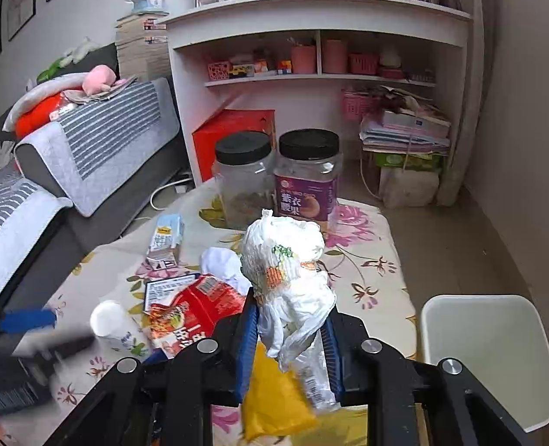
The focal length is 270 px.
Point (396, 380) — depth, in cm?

~5.9 cm

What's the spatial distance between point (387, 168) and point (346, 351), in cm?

~91.6 cm

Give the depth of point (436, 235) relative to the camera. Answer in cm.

~79.3 cm

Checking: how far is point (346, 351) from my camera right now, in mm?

~79 mm

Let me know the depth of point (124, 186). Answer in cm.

~89.3 cm

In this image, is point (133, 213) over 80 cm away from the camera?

yes

